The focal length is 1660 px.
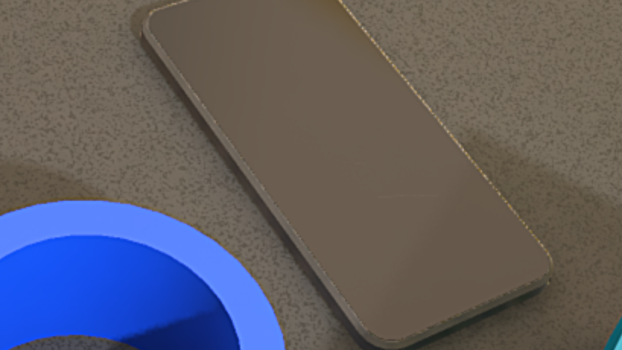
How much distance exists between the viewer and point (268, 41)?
1.855 ft

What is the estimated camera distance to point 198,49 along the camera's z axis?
557 mm

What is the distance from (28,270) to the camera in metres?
0.452

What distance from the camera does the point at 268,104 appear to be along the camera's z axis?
0.547 m

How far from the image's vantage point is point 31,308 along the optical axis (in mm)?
468
